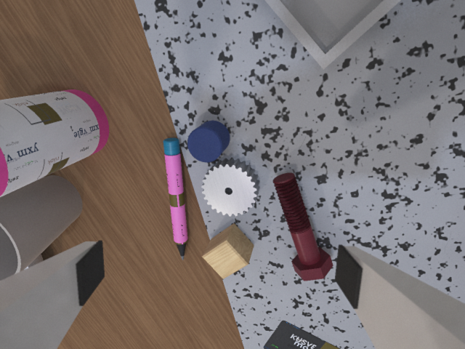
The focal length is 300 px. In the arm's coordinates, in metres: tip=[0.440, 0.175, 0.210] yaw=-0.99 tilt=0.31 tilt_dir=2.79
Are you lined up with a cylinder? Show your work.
Cylinder: at (208, 141)
Where the gripper would land: (267, 154)
Gap right in the image: about -0.045 m
Gap up in the image: about 0.015 m
Image right, in the arm's axes = (cos(yaw), sin(yaw)) = (cos(-0.99), sin(-0.99)) = (0.549, -0.836)
Image up, in the arm's axes = (-sin(yaw), cos(yaw)) = (0.836, 0.549)
Move = gap right * image right + gap up * image up = -0.045 * (0.549, -0.836) + 0.015 * (0.836, 0.549) = (-0.012, 0.046) m
Target = tip + move = (0.440, 0.175) + (-0.012, 0.046) = (0.428, 0.221) m
Length of the move = sqrt((-0.012)^2 + 0.046^2) = 0.048 m
Lined up (within 0.02 m)? 0.048 >= 0.02, so no
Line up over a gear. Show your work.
Gear: at (234, 179)
Where the gripper would land: (267, 154)
Gap right in the image: about -0.025 m
Gap up in the image: about -0.021 m
Image right, in the arm's axes = (cos(yaw), sin(yaw)) = (cos(-0.99), sin(-0.99)) = (0.549, -0.836)
Image up, in the arm's axes = (-sin(yaw), cos(yaw)) = (0.836, 0.549)
Move = gap right * image right + gap up * image up = -0.025 * (0.549, -0.836) + (-0.021) * (0.836, 0.549) = (-0.031, 0.009) m
Target = tip + move = (0.440, 0.175) + (-0.031, 0.009) = (0.409, 0.184) m
Length of the move = sqrt((-0.031)^2 + 0.009^2) = 0.032 m
Lined up already (within 0.02 m)? 0.032 >= 0.02, so no
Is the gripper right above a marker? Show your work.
Marker: at (176, 192)
Where the gripper would land: (267, 154)
Gap right in the image: about -0.083 m
Gap up in the image: about -0.044 m
Image right, in the arm's axes = (cos(yaw), sin(yaw)) = (cos(-0.99), sin(-0.99)) = (0.549, -0.836)
Image up, in the arm's axes = (-sin(yaw), cos(yaw)) = (0.836, 0.549)
Move = gap right * image right + gap up * image up = -0.083 * (0.549, -0.836) + (-0.044) * (0.836, 0.549) = (-0.082, 0.045) m
Target = tip + move = (0.440, 0.175) + (-0.082, 0.045) = (0.358, 0.220) m
Length of the move = sqrt((-0.082)^2 + 0.045^2) = 0.094 m
Lined up (within 0.02 m)? 0.094 >= 0.02, so no
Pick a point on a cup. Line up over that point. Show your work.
Cup: at (34, 220)
Where the gripper would land: (267, 154)
Gap right in the image: about -0.200 m
Gap up in the image: about -0.066 m
Image right, in the arm's axes = (cos(yaw), sin(yaw)) = (cos(-0.99), sin(-0.99)) = (0.549, -0.836)
Image up, in the arm's axes = (-sin(yaw), cos(yaw)) = (0.836, 0.549)
Move = gap right * image right + gap up * image up = -0.200 * (0.549, -0.836) + (-0.066) * (0.836, 0.549) = (-0.165, 0.131) m
Target = tip + move = (0.440, 0.175) + (-0.165, 0.131) = (0.275, 0.306) m
Length of the move = sqrt((-0.165)^2 + 0.131^2) = 0.211 m
Lined up already (within 0.02 m)? 0.211 >= 0.02, so no
